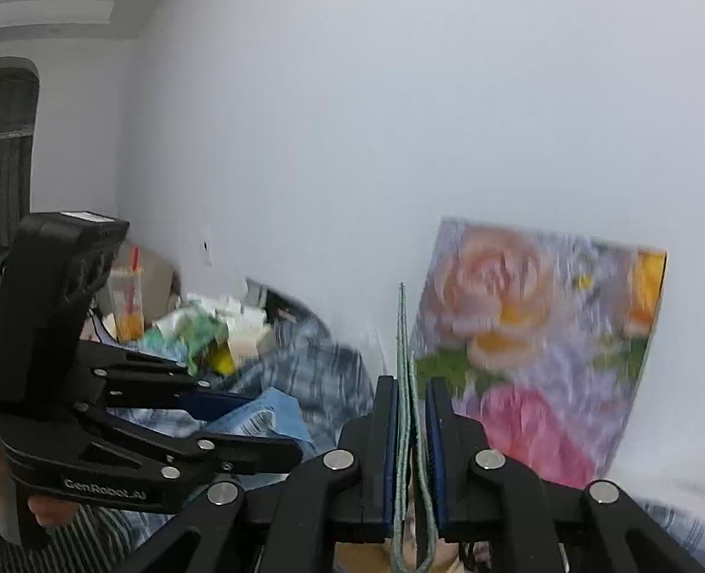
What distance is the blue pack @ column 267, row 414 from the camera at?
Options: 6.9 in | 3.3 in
6.9 in
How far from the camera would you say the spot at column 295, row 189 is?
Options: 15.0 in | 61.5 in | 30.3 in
30.3 in
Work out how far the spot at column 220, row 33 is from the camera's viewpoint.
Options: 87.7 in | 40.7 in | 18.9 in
40.7 in
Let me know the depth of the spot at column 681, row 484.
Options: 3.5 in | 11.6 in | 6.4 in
11.6 in
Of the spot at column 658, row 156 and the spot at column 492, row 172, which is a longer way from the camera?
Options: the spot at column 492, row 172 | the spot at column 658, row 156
the spot at column 492, row 172
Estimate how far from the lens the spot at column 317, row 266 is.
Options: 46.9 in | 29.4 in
29.4 in
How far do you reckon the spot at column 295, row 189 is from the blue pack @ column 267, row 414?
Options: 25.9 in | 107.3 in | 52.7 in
25.9 in
